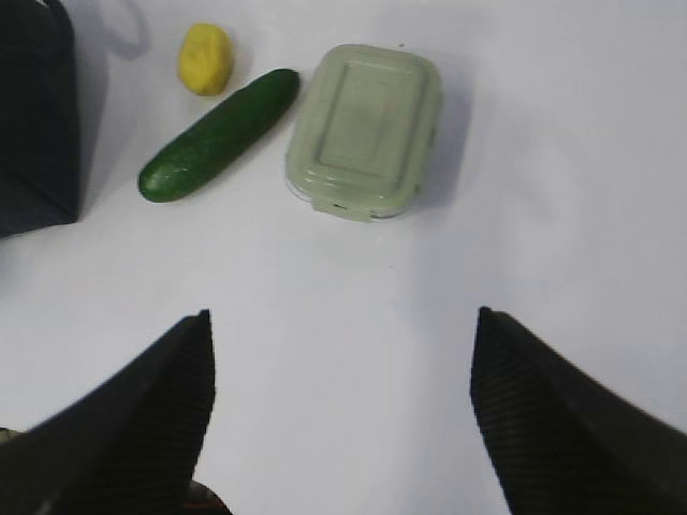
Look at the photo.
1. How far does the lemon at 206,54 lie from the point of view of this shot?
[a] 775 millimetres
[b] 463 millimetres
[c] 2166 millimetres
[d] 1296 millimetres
b
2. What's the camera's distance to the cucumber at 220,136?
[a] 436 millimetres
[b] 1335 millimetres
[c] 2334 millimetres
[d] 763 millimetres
a
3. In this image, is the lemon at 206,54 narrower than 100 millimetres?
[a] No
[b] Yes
b
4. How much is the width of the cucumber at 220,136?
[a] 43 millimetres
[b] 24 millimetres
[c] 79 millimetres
a
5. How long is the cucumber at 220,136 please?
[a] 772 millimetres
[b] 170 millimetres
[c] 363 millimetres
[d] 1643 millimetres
b
